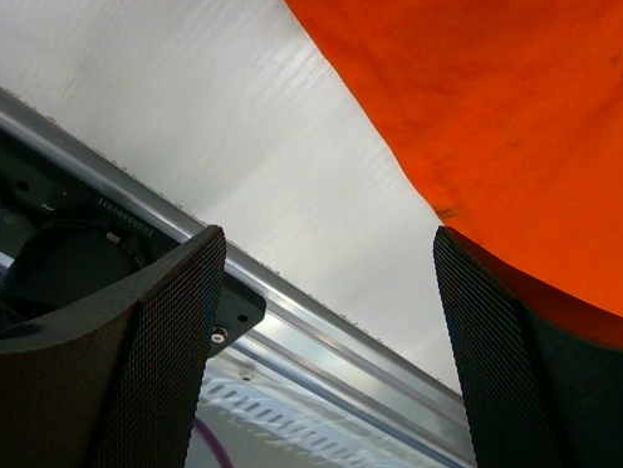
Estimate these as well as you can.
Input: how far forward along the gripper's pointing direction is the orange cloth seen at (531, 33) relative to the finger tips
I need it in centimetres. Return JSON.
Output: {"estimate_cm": 9.3}
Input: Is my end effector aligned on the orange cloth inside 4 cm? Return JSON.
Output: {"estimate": false}
